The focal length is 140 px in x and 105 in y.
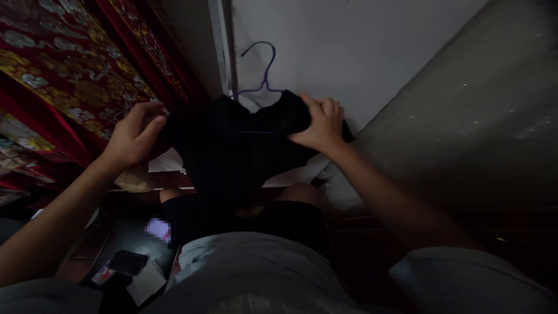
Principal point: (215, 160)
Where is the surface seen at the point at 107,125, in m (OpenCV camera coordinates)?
(-0.211, -0.091, 0.272)

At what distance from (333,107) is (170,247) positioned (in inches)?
31.86

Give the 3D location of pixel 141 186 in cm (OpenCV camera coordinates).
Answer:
(-31.5, 14.9, 59.0)

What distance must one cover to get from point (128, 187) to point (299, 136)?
66.3cm

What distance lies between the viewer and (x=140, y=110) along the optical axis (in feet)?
0.72

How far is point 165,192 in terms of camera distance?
65.7 centimetres

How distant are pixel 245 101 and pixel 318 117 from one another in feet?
0.73

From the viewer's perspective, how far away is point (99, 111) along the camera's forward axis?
253 millimetres

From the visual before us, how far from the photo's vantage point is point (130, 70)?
0.28 meters

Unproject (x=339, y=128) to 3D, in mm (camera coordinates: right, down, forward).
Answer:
(253, -87, 284)

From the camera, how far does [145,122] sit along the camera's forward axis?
0.759ft

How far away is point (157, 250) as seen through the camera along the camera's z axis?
0.59m

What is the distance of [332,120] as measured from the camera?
0.28 meters

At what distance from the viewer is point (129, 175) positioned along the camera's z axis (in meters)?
0.52

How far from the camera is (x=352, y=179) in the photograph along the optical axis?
28.1 cm
